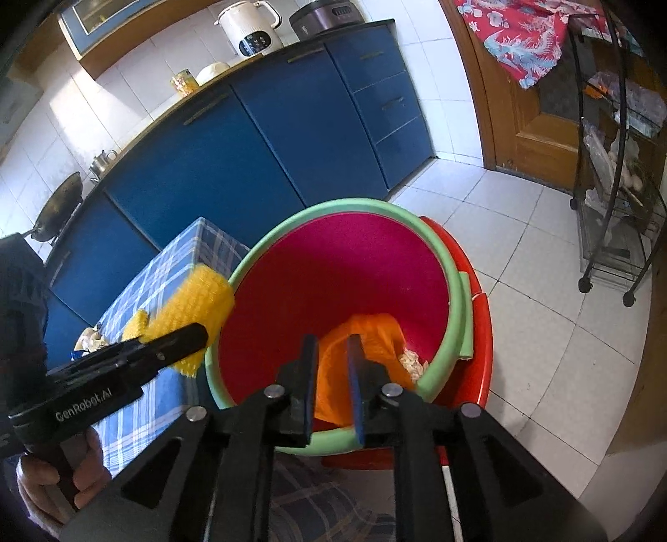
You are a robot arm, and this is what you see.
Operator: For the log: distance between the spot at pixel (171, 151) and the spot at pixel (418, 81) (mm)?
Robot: around 1060 millimeters
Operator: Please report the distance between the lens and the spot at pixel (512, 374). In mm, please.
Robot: around 495 millimeters
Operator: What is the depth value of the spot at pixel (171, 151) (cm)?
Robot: around 54.7 centimeters
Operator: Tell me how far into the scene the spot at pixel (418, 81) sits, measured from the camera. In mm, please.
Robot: around 881 millimeters
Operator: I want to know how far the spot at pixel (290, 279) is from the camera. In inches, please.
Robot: around 12.8 inches
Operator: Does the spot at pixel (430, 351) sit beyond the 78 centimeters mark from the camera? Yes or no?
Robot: no
